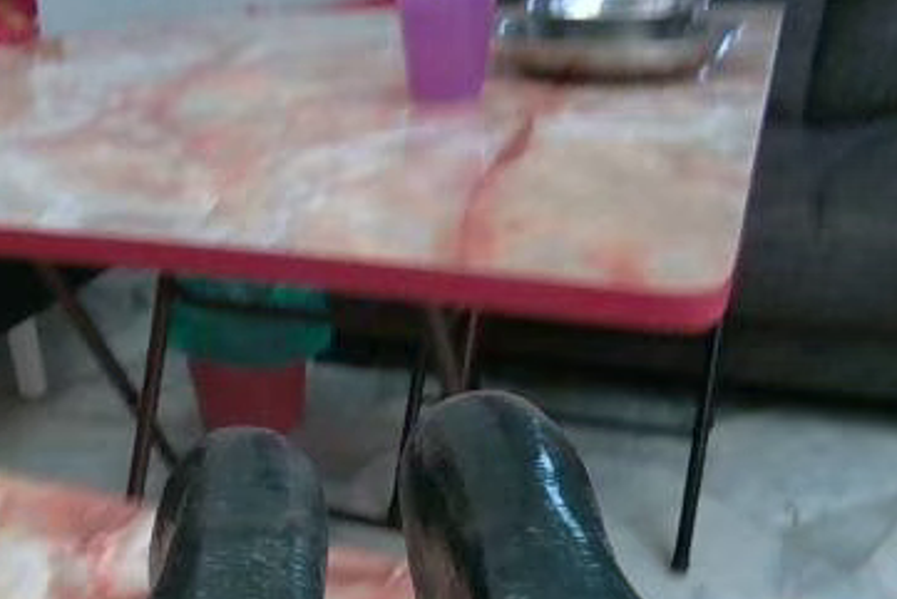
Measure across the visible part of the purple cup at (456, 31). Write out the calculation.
Physical size ~ 6.8 cm
Edge pixels: (403, 31), (493, 31)
Size in the image = 493 - 403 = 90 px
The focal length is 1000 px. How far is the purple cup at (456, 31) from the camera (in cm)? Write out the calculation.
Depth = focal length * physical size / size in the image = 1000 * 6.8 / 90 = 75.6 cm
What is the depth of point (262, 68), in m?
0.962
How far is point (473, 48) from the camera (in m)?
0.756
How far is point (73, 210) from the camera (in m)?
0.605
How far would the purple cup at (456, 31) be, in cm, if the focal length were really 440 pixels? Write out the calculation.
Depth = focal length * physical size / size in the image = 440 * 6.8 / 90 = 33.2 cm
